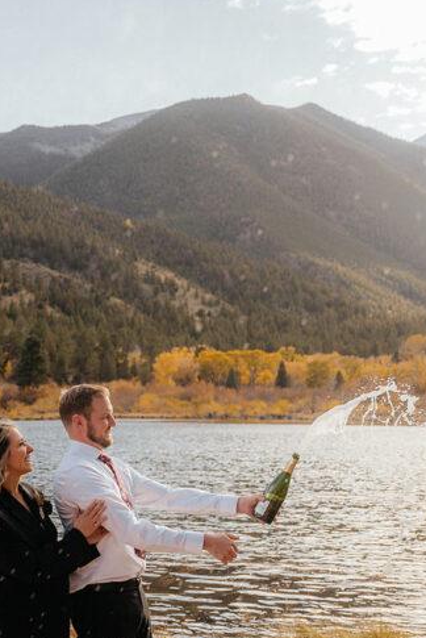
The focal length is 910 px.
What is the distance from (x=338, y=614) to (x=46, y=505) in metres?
13.6

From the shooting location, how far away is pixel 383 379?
6.56m

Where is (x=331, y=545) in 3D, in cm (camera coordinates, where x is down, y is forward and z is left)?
(693, 2744, -363)

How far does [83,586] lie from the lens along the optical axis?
5.66 metres

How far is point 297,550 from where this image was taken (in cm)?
2661

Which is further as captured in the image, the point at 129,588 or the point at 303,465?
the point at 303,465

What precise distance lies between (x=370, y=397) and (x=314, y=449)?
53.0 meters

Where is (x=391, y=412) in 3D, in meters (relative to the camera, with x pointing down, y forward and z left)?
(0.68, 6.55, -1.27)

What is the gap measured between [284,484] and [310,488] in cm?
3856

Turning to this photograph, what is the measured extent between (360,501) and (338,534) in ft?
32.8

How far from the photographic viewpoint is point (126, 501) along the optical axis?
19.5ft

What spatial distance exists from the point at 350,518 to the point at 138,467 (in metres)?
15.0

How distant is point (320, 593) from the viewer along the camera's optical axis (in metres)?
20.2

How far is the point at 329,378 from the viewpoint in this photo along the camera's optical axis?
15.3 meters

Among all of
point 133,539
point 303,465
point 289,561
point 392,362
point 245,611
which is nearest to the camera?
point 133,539

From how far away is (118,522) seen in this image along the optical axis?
547 cm

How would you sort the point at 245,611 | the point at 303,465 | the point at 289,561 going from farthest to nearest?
the point at 303,465, the point at 289,561, the point at 245,611

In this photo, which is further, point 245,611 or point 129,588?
point 245,611

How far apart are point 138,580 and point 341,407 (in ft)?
6.04

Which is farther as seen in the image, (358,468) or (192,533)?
(358,468)

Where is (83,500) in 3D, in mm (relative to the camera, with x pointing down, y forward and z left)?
(1145, 5585, 811)

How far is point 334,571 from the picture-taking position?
2309cm

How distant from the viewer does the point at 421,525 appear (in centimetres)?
3257
